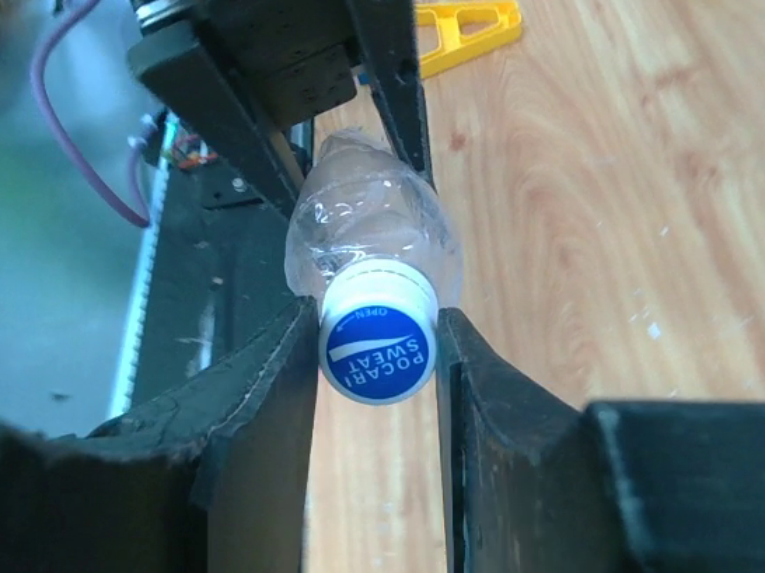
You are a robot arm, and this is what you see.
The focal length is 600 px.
Let me know the depth of the white cap. Measure in cm.
About 13.8 cm from the camera.
Do you know how far the fingertips are from the bottle at pixel [393, 296]? Measure in cm.
The gap is 1.4 cm.
